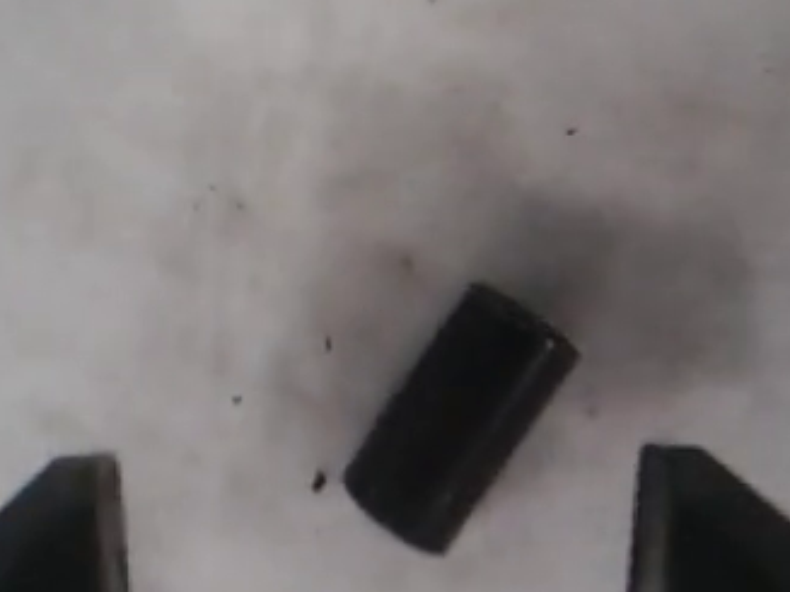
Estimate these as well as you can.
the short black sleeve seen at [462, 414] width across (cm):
1.7
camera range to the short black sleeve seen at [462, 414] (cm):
15.2
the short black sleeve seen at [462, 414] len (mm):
34
